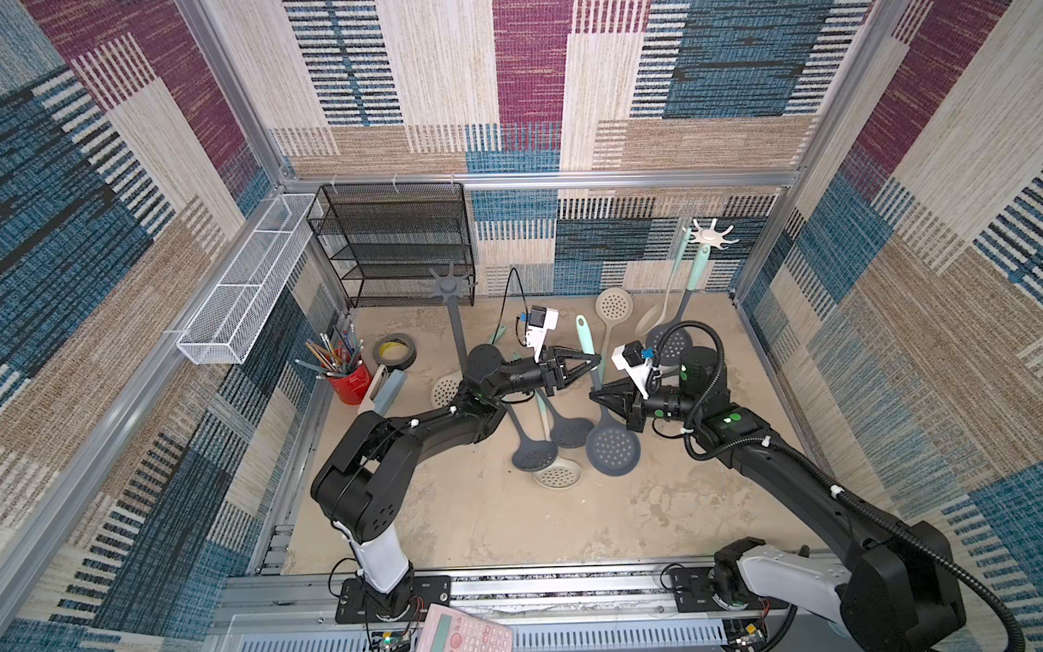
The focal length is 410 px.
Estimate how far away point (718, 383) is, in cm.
60.9
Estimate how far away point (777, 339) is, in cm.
108.9
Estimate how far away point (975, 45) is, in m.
0.593
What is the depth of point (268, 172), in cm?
90.7
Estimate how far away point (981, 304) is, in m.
0.592
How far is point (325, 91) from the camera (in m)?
0.809
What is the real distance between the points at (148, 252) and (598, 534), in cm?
90.7
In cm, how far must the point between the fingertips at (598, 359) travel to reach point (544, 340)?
10.1
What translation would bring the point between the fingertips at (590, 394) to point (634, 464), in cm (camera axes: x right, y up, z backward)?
8.4, -13.3, -1.3
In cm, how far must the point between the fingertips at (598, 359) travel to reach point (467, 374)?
23.2
